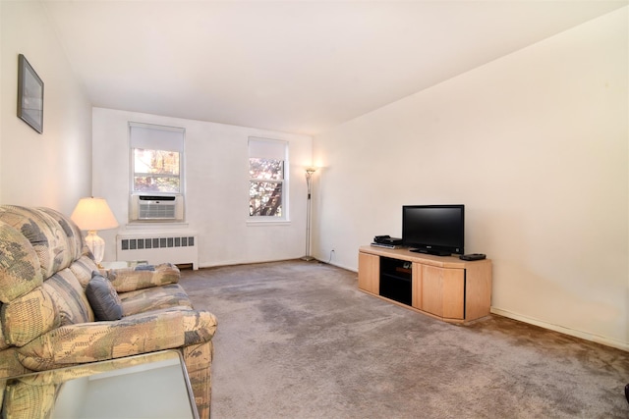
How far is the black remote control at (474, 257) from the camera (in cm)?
297.5
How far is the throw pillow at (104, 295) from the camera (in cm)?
164.2
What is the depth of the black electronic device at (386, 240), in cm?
390.6
